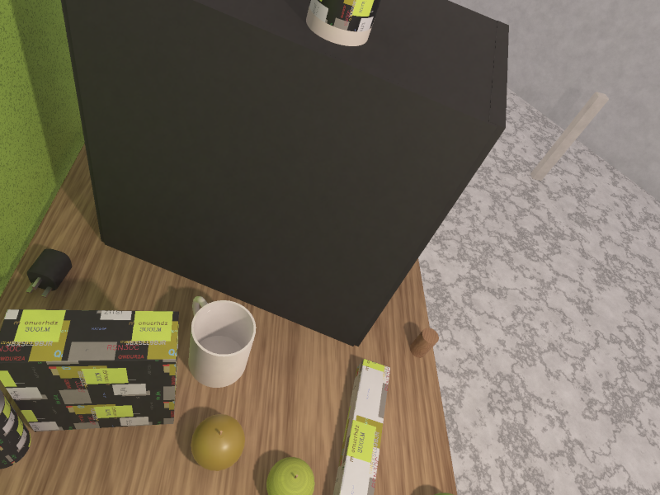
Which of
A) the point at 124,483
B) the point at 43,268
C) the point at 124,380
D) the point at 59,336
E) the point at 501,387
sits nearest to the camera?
the point at 59,336

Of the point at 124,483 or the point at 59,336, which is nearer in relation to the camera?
the point at 59,336

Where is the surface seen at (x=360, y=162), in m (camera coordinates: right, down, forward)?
(0.034, -0.094, 0.506)

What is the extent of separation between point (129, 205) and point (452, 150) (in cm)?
47.0

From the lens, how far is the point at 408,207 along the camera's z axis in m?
0.53

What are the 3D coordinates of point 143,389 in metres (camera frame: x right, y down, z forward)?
(-0.211, 0.162, 0.519)

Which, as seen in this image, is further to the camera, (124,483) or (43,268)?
(43,268)

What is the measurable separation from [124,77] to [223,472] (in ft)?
1.65

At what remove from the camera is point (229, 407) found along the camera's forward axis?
652mm

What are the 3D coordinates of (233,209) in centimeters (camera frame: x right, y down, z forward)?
(-13.1, -5.2, 61.6)

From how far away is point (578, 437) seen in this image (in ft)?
4.95

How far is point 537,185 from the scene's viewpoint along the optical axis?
2407 millimetres

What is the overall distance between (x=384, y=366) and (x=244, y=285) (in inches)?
10.06

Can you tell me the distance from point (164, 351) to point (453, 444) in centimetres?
115.8

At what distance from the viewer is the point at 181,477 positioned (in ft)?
1.91

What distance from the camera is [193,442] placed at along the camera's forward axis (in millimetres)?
571

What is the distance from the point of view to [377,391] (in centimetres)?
68.8

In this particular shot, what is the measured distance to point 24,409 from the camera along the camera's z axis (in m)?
0.51

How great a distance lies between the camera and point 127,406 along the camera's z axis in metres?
0.55

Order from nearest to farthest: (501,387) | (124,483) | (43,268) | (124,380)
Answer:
1. (124,380)
2. (124,483)
3. (43,268)
4. (501,387)

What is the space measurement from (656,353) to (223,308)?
1931mm

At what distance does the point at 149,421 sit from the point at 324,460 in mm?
243

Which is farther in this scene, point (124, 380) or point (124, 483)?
point (124, 483)
